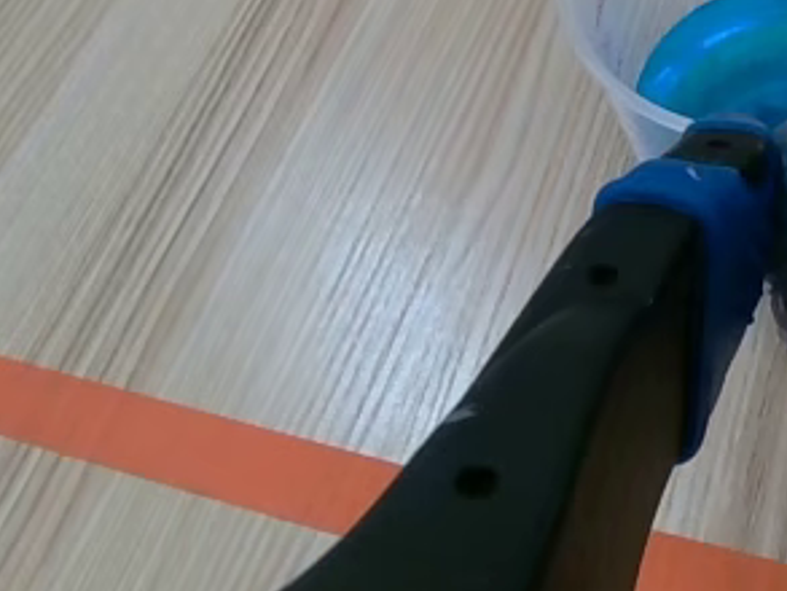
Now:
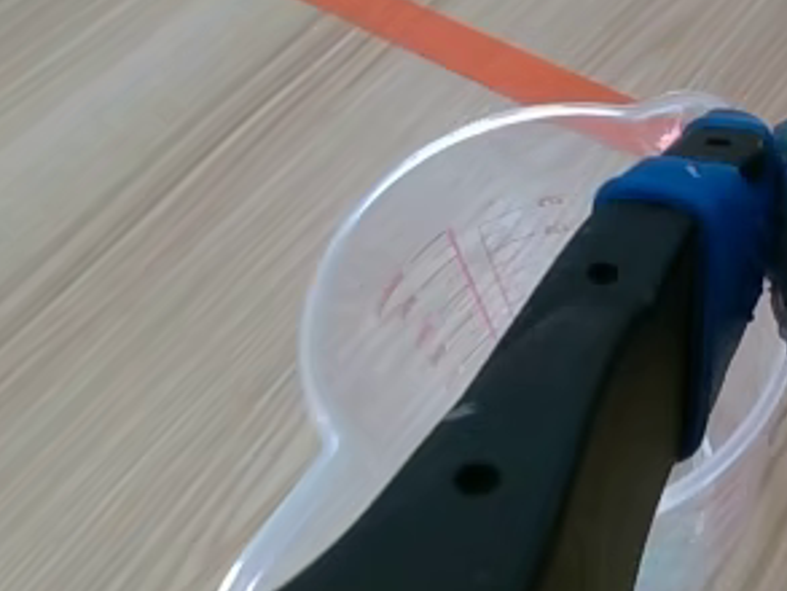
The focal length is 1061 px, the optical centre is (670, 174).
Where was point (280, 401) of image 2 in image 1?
out of view
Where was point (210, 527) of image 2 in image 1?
out of view
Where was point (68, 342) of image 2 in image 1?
out of view
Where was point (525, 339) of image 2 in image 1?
on the gripper
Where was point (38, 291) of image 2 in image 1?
out of view
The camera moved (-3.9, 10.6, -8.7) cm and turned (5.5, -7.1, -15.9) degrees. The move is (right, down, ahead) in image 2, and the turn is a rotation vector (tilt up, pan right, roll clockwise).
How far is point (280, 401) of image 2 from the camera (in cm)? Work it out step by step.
In image 1: out of view, so can't triangulate
Depth by eye ≈ 28.6 cm
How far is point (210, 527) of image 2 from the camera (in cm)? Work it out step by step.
In image 1: out of view, so can't triangulate
Depth by eye ≈ 26.4 cm
